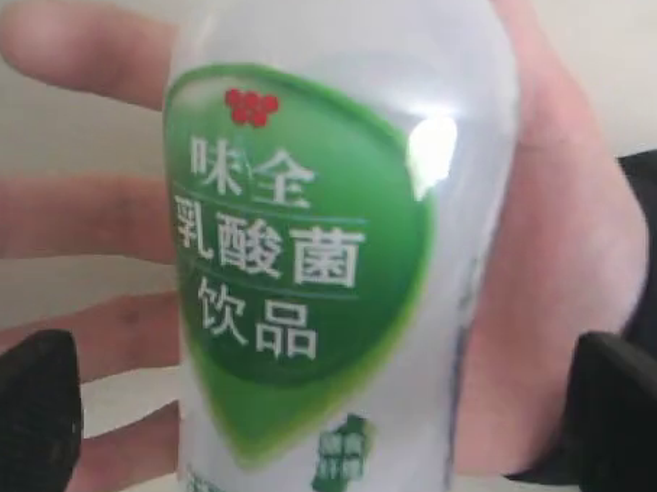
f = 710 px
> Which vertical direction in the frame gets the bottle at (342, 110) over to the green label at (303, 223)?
down
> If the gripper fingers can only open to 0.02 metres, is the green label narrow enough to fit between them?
nope
